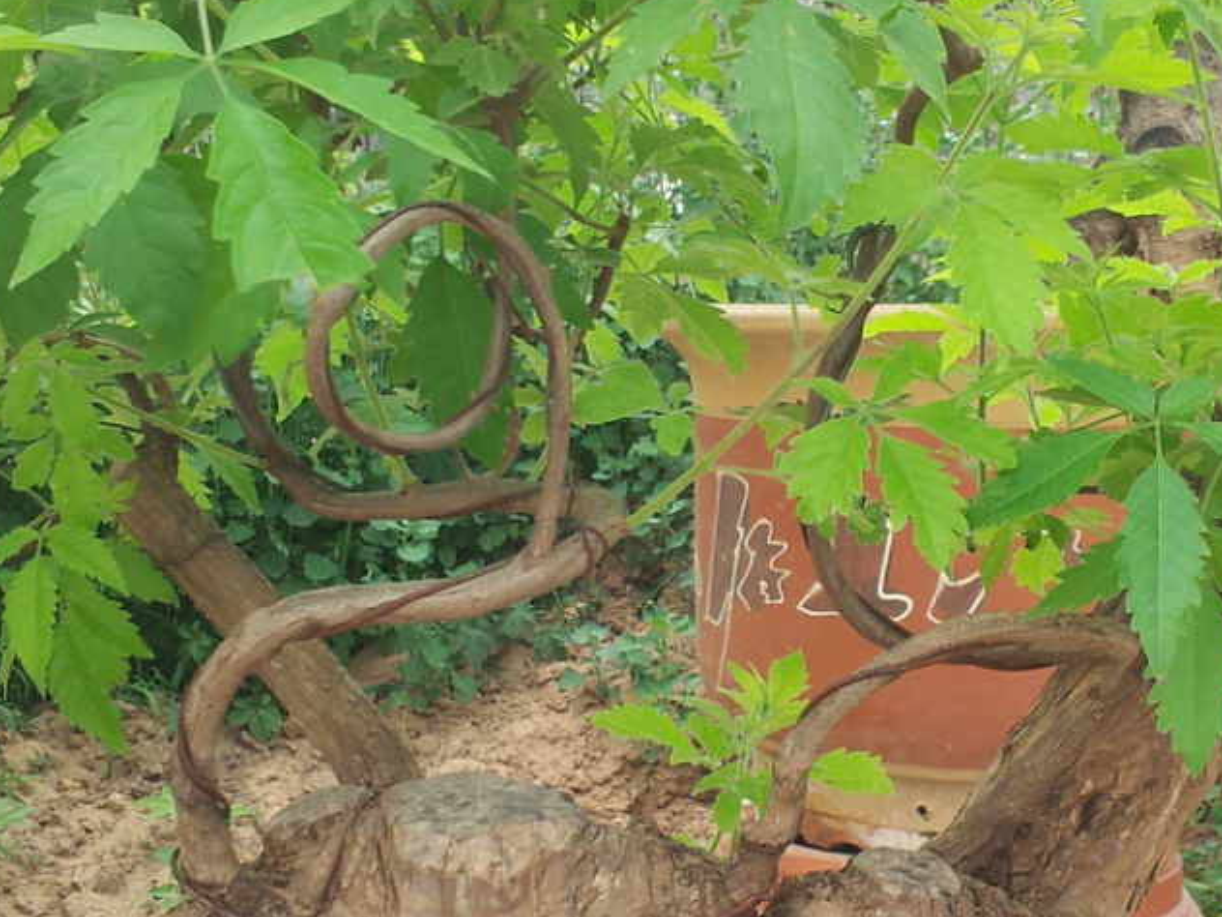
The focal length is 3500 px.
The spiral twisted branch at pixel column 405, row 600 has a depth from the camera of 120 centimetres.
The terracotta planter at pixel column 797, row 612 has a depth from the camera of 195 centimetres.
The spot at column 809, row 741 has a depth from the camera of 126 centimetres.
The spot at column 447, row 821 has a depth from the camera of 126 centimetres.
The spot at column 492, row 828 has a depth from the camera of 125 centimetres.
